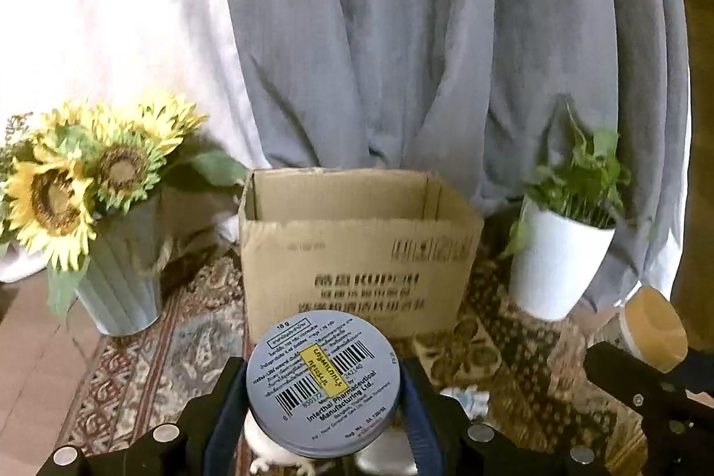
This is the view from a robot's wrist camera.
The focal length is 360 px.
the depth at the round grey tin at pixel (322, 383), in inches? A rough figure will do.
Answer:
About 4 in.
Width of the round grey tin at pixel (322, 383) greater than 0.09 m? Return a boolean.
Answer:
False
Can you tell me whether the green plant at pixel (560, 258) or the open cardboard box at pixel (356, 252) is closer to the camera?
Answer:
The open cardboard box.
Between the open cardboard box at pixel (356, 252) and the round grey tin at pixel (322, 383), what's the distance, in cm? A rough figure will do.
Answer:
About 23 cm.
